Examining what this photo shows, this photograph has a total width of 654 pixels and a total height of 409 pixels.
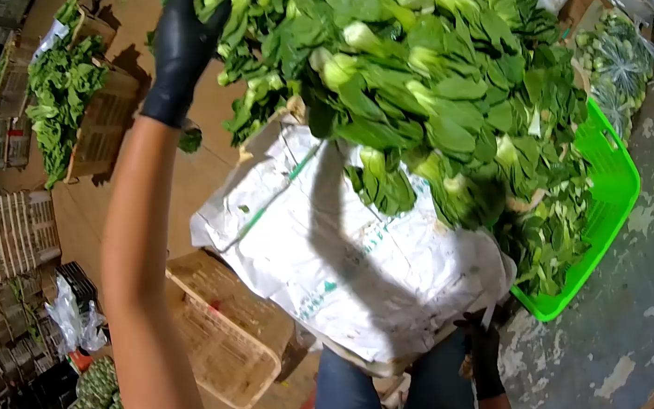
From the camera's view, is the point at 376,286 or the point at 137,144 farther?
the point at 376,286

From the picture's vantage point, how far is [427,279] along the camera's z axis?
641mm

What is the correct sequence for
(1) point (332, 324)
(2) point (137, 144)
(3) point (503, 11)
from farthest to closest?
(1) point (332, 324) > (3) point (503, 11) > (2) point (137, 144)

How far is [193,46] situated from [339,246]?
55.4 centimetres

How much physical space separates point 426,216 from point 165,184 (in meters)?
0.55

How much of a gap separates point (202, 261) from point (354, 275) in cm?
88.1

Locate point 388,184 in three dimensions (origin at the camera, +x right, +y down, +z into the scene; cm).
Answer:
(12.7, -4.1, 58.9)

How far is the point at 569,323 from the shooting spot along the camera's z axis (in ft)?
2.19

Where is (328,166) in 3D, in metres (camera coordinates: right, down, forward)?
(0.002, -0.087, 0.656)

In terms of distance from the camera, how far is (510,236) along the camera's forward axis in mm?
764

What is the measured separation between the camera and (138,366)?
0.17m

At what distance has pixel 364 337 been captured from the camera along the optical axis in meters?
0.69

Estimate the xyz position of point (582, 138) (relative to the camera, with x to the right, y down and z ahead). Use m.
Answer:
(1.043, -0.281, 0.800)

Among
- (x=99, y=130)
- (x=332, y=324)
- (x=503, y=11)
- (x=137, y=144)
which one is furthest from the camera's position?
(x=99, y=130)

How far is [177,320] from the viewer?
4.038 ft

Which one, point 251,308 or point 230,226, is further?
point 251,308

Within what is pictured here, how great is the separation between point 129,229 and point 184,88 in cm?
13.9

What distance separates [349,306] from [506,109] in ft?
1.89

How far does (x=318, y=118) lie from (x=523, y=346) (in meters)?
1.10

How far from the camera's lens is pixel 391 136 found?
451 mm

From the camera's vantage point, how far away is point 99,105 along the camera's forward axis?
1052 millimetres

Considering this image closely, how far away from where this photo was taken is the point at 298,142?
66.3cm
